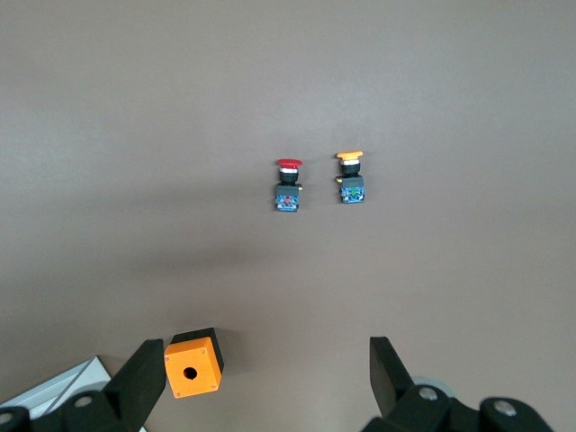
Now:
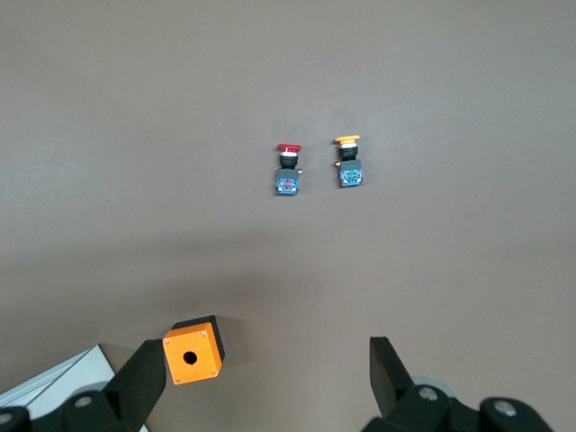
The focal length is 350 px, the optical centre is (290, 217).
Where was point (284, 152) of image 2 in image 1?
[284, 168]
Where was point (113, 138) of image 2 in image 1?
[104, 150]
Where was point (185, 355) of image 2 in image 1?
[185, 370]
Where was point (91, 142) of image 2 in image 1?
[80, 154]
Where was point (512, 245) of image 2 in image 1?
[511, 260]
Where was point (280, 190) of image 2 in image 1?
[279, 207]
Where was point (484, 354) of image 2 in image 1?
[477, 363]
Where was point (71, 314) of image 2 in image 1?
[68, 327]
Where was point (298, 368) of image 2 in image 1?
[296, 377]
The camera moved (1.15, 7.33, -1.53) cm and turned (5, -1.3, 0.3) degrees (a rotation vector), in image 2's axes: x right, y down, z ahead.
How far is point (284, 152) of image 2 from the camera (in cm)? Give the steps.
In image 1: (284, 168)
Lens distortion: small
Corrected for the turn = (284, 168) rotated by (-5, 1.3, -0.3) degrees = (292, 199)
Shift in y = 199 - 152 = 47 px
Pixels from centre = 199 - 217 = -18 px
Depth = (focal length * move down - pixels from centre * move ahead) / shift = (350 * 7.33 - (-18) * (-1.53)) / 47 = (2565.5 - 27.54) / 47 = 2537.96 / 47 = 54.0 cm
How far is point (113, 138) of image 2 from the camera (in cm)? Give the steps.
In image 1: (104, 150)
Lens distortion: small
Corrected for the turn = (104, 150) rotated by (-5, 1.3, -0.3) degrees = (116, 183)
Shift in y = 183 - 138 = 45 px
Pixels from centre = 183 - 217 = -34 px
Depth = (focal length * move down - pixels from centre * move ahead) / shift = (350 * 7.33 - (-34) * (-1.53)) / 45 = (2565.5 - 52.02) / 45 = 2513.48 / 45 = 55.9 cm
